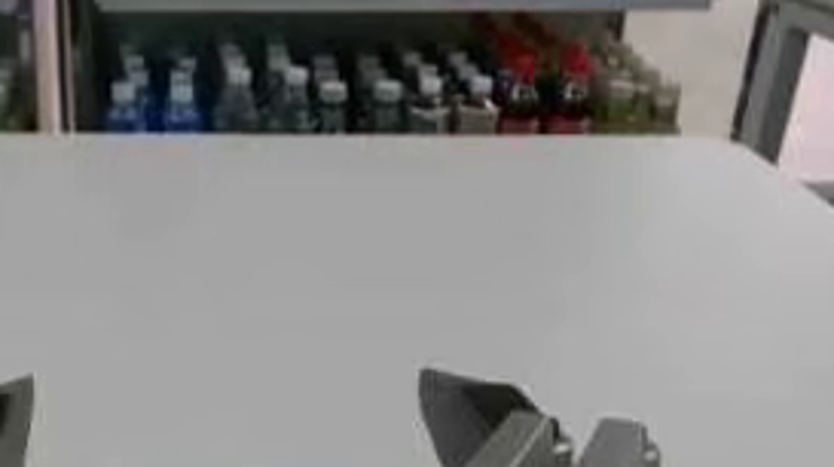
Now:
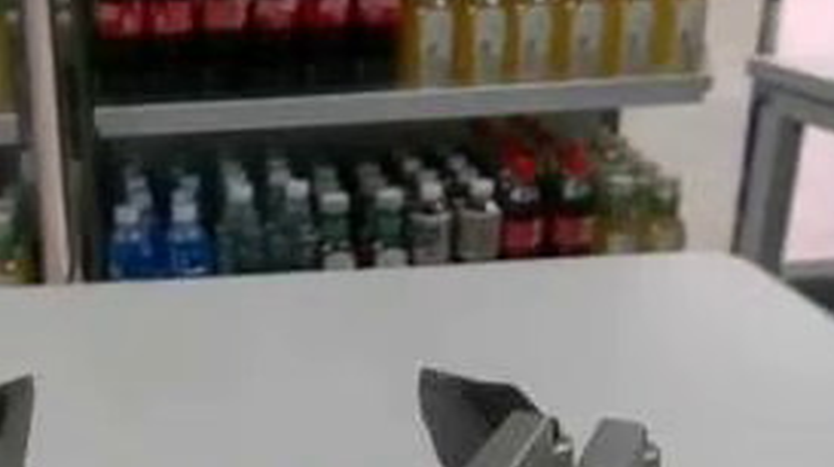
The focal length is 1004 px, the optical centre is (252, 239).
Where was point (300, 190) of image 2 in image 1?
[299, 77]
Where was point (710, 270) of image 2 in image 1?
[707, 155]
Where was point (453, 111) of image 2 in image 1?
[458, 4]
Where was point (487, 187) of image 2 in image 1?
[486, 85]
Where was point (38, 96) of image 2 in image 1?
out of view
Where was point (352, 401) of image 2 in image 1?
[348, 253]
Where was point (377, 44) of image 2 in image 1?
out of view
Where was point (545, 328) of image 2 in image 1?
[540, 197]
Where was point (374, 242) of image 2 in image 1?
[369, 133]
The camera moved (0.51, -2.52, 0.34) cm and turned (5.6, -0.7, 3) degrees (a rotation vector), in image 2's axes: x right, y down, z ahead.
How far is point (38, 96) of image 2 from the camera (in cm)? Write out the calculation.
In image 1: out of view, so can't triangulate
Estimated depth ~ 125.3 cm
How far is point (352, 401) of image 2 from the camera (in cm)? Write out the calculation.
In image 1: (348, 253)
Lens distortion: small
Without the rotation = (348, 253) rotated by (-5.6, 0.7, -3) degrees = (364, 346)
Disparity in y = 346 - 401 = -55 px
Pixels from centre = 346 - 239 = 107 px
Depth = (focal length * move down - pixels from centre * move ahead) / disparity = (1004 * (-2.52) - 107 * 0.34) / (-55) = (-2530.08 - 36.38) / (-55) = -2566.46 / (-55) = 46.7 cm
